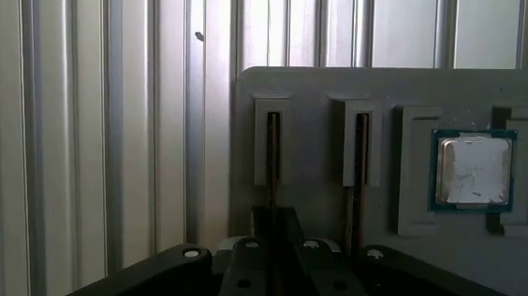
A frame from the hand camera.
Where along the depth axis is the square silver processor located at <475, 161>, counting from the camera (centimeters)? 15.9 cm
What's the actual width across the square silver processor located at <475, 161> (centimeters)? 3.2 cm
